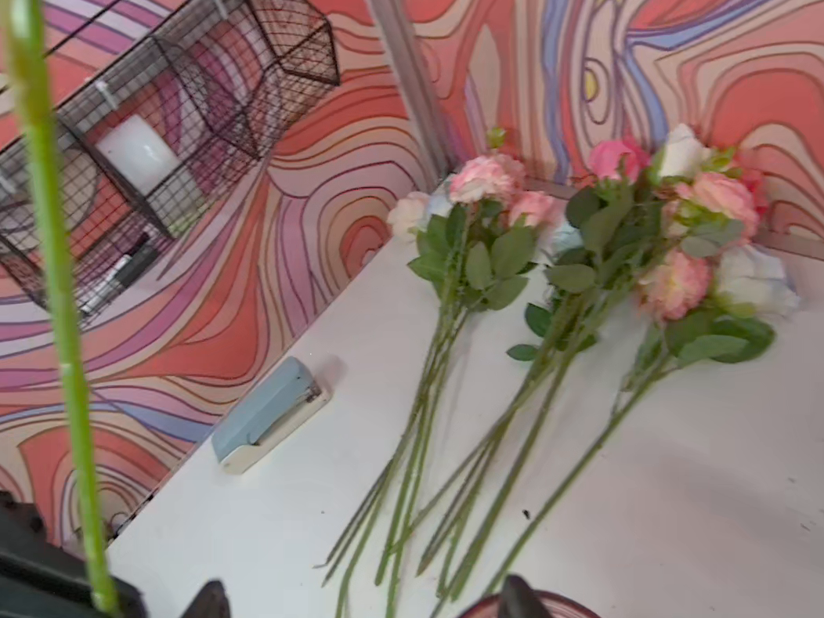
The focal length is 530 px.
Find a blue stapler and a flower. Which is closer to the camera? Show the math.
Blue stapler: pixel (287, 396), depth ≈ 61.6 cm
Flower: pixel (752, 289), depth ≈ 46.8 cm
Depths: 46.8 < 61.6
Closer to the camera: flower
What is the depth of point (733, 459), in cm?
42.9
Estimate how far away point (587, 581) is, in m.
0.419
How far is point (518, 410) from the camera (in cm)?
53.8
